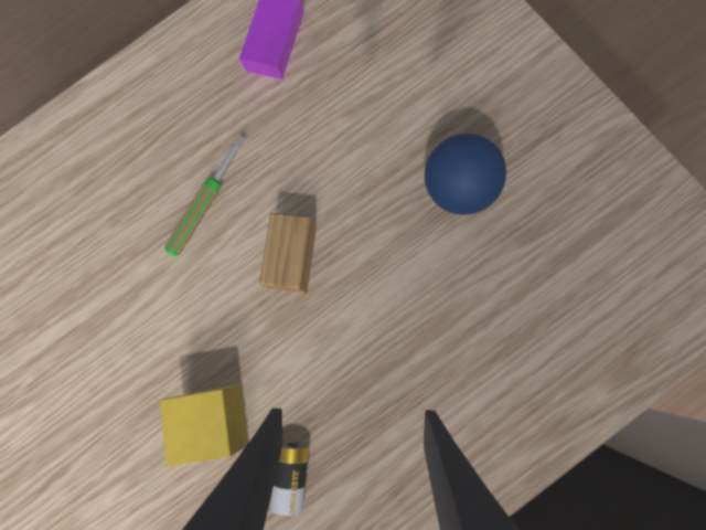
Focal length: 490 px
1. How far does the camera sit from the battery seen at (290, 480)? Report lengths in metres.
0.387
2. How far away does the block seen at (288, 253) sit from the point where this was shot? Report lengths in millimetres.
405
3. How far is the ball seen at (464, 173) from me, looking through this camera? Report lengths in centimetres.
37.7
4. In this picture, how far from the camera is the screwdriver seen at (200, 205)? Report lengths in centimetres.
44.3
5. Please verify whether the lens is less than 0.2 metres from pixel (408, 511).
Nope.
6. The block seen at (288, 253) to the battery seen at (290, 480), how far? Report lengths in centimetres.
18.0
